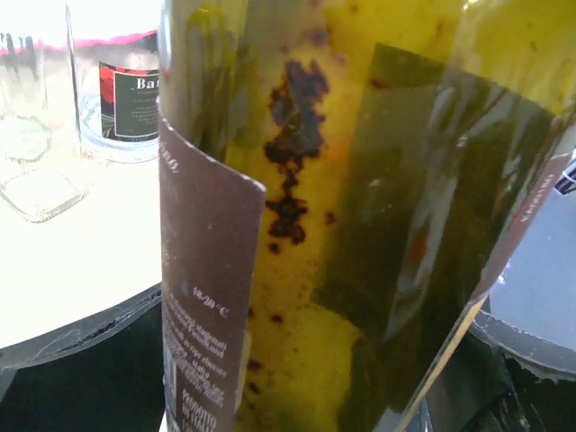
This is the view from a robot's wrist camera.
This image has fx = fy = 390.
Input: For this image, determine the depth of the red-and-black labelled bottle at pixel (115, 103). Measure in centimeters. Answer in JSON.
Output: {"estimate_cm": 33.5}
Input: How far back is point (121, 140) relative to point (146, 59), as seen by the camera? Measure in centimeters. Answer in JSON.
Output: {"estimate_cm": 5.9}
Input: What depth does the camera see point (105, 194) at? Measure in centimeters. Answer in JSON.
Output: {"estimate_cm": 36.8}
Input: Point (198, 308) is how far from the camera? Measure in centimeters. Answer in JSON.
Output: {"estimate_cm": 7.1}
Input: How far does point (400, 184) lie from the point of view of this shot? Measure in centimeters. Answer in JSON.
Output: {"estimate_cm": 5.2}
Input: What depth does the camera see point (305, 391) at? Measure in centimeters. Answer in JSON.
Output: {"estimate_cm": 7.1}
